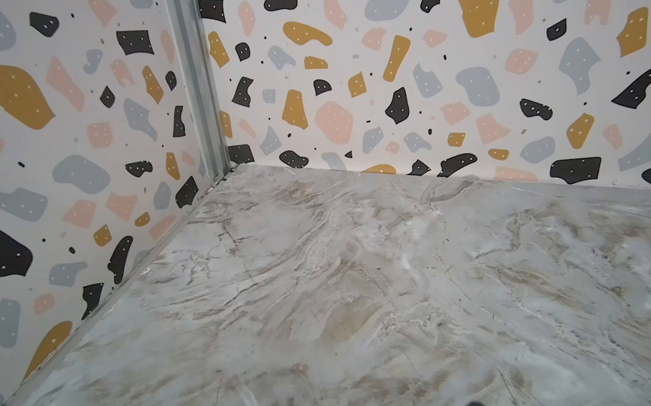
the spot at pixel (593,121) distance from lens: 44cm
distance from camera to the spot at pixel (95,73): 33cm
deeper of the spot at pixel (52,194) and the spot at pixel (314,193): the spot at pixel (314,193)
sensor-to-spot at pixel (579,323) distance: 25cm
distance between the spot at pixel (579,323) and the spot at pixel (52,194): 47cm
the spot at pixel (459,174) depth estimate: 50cm
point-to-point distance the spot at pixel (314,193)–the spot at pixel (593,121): 36cm
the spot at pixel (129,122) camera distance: 38cm
